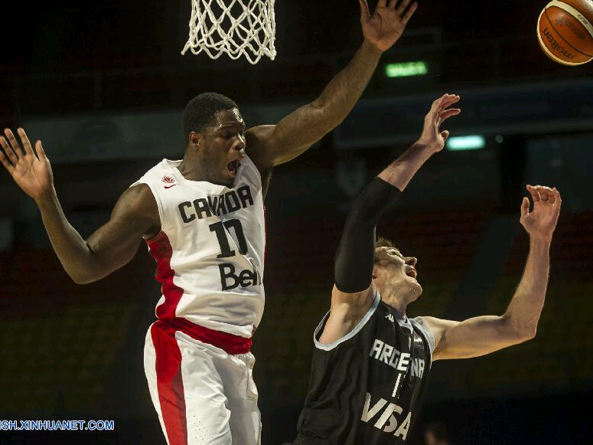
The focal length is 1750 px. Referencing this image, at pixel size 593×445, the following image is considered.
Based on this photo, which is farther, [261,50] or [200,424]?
[261,50]

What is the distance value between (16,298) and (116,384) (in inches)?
115

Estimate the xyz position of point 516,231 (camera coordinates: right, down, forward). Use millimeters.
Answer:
(2387, 99, 18952)

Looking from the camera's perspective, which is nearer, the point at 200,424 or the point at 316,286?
the point at 200,424

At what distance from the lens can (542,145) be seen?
2142cm

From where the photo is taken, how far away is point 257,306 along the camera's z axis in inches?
278

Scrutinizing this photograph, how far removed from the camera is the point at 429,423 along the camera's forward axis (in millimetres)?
14250

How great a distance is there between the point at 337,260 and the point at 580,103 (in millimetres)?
12639

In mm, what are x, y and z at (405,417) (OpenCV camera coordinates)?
(451, 807, 7262)

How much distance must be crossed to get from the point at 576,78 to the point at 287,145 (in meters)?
12.2

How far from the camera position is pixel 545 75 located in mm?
19151

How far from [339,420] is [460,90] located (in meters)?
12.5

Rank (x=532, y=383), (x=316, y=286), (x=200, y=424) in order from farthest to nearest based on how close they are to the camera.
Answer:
(x=316, y=286)
(x=532, y=383)
(x=200, y=424)

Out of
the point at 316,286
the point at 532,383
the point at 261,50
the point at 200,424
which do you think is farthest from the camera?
the point at 316,286

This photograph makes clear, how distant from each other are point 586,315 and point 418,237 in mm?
2686

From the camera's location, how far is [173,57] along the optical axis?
21.5 meters

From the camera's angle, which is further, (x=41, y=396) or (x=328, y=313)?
(x=41, y=396)

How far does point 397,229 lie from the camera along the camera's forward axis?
754 inches

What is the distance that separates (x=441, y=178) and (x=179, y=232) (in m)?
14.8

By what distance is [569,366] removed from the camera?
51.9 feet

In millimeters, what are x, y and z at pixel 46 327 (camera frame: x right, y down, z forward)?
(-2584, 1083, 18051)

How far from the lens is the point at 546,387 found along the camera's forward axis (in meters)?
15.4

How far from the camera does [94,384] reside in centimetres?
1652
